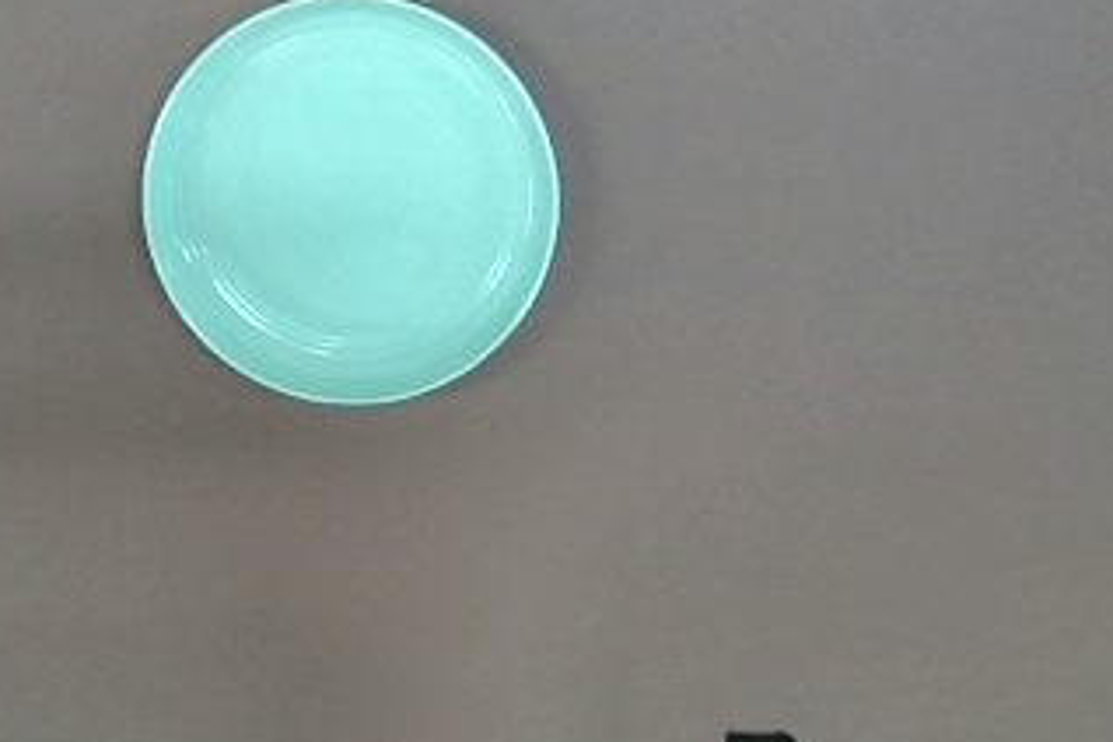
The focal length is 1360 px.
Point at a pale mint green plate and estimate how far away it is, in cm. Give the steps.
Position in the image: (348, 176)
Edge pixels: (145, 199), (558, 199)
Size in the image = 558 - 145 = 413 px
Real size ≈ 19.7 cm
Distance from the camera = focal length · real size / size in the image = 1360 · 19.7 / 413 = 64.9 cm
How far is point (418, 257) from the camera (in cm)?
66.9
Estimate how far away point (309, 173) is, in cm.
66.2
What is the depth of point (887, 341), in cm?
67.4
